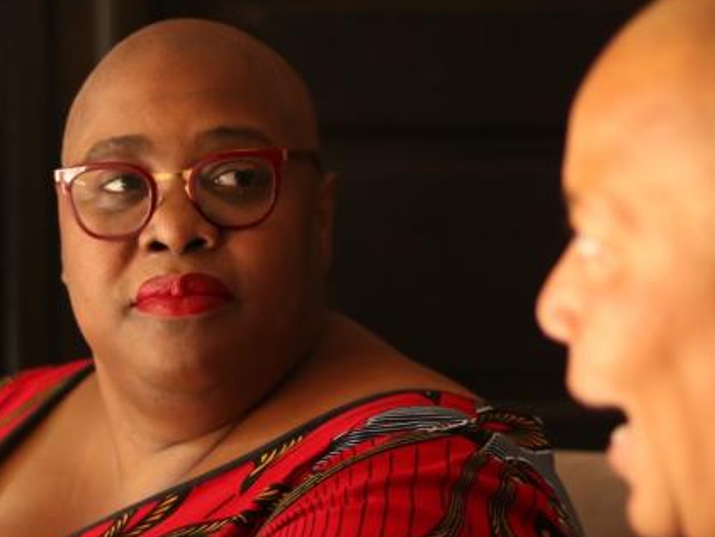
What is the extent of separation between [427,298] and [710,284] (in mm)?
1717

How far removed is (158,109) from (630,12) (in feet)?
3.26

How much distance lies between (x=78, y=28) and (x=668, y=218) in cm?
171

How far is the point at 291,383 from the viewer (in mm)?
1577

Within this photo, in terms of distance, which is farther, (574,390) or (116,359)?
(116,359)

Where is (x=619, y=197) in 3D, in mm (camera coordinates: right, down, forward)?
(98, -26, 691)

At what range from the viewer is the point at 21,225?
7.52 feet

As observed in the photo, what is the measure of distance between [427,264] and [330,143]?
199 mm

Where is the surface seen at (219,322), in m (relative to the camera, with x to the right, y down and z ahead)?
(-0.11, 0.04, 1.53)

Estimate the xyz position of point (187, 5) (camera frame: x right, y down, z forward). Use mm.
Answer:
(-218, -336, 2356)

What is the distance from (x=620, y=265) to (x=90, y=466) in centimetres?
104

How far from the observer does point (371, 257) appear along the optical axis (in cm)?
238

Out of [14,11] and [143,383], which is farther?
[14,11]

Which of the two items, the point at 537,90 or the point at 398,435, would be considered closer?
the point at 398,435

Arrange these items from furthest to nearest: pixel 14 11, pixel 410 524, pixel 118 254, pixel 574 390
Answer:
pixel 14 11, pixel 118 254, pixel 410 524, pixel 574 390

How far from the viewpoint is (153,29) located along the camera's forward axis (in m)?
1.60

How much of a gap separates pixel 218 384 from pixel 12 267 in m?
0.82

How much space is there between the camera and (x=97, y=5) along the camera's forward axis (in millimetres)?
2301

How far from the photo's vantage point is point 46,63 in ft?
7.53

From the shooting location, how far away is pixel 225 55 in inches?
61.8

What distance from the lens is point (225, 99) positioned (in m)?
1.55

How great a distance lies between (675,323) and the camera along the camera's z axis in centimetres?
68

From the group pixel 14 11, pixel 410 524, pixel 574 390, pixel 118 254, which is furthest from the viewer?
pixel 14 11
